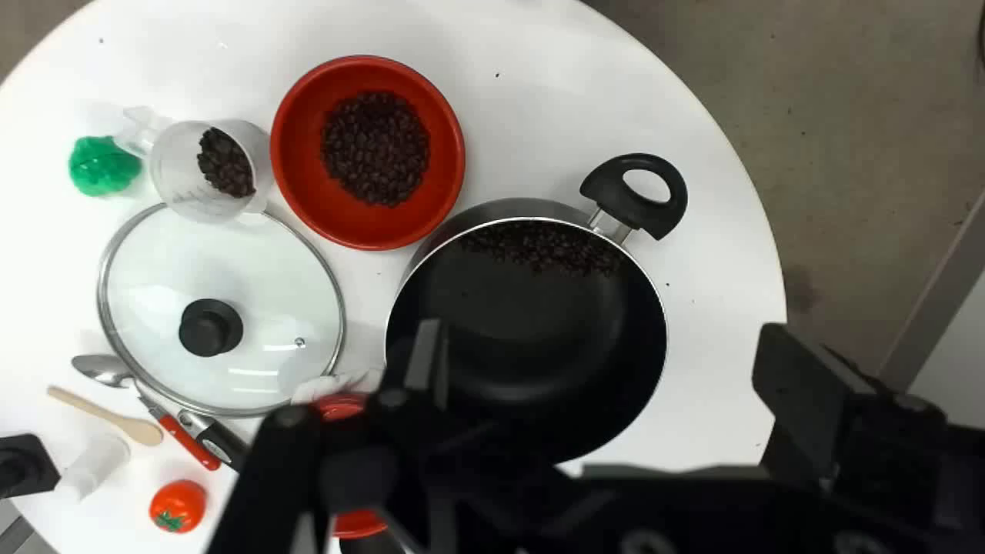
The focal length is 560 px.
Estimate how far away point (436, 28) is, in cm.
48.5
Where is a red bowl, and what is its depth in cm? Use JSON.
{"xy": [357, 225], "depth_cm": 47.4}
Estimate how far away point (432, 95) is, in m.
0.416
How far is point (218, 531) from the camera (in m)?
0.083
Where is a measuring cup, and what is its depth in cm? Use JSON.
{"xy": [175, 176], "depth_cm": 52.5}
